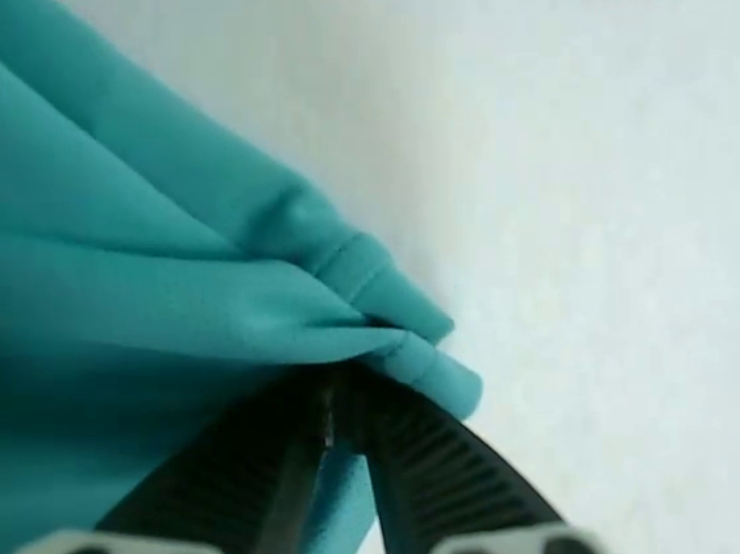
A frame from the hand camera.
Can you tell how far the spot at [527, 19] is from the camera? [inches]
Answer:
Approx. 4.4 inches
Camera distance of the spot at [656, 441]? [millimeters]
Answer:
Approx. 134 millimeters
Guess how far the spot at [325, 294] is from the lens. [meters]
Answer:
Approx. 0.115 meters
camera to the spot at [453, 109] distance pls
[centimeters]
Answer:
Approx. 11.4 centimeters
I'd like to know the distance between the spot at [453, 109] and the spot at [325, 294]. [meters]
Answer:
Approx. 0.043 meters
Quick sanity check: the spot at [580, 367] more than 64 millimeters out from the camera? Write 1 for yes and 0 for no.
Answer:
1
